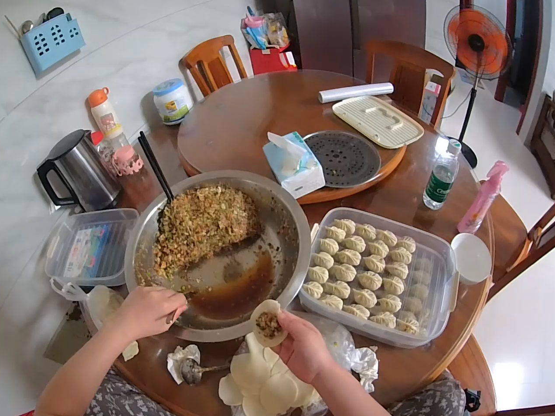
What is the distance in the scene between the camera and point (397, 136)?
2.335ft

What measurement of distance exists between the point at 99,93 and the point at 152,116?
0.329 metres

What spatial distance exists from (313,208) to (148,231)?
377 millimetres

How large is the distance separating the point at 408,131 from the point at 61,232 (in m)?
1.076

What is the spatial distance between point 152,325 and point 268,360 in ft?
0.695

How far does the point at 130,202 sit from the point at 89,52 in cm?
58.6

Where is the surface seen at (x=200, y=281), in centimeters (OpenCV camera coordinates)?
(-15.8, 15.3, 52.6)

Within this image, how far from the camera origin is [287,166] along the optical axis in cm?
53.8

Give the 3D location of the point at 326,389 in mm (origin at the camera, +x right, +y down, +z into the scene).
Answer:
(73, 235, 288)

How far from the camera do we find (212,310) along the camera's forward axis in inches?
19.14

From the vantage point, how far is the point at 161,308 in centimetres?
32.6

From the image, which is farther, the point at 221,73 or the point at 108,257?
the point at 221,73

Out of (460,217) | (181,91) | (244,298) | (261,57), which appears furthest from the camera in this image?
(261,57)

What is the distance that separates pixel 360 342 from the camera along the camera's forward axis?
422 mm

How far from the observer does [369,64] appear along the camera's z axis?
1113mm

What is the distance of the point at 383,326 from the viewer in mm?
381

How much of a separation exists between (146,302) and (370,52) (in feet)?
4.316

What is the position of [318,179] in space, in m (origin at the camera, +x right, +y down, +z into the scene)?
(0.087, -0.061, 0.563)

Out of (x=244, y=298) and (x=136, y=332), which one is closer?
(x=136, y=332)

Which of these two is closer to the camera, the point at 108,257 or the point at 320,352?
the point at 320,352

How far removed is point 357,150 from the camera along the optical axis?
687 millimetres

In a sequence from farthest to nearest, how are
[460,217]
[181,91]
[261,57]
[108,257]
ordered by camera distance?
1. [261,57]
2. [181,91]
3. [460,217]
4. [108,257]

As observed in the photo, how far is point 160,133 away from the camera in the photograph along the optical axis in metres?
1.101
